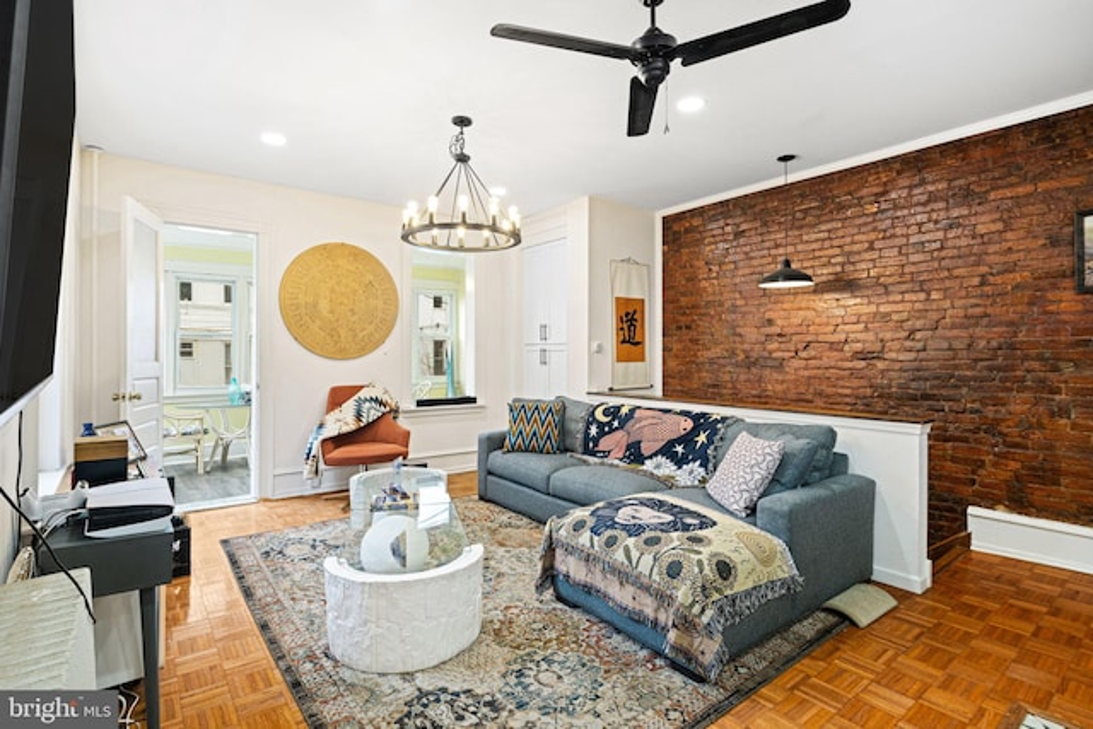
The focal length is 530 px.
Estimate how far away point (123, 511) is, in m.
1.659
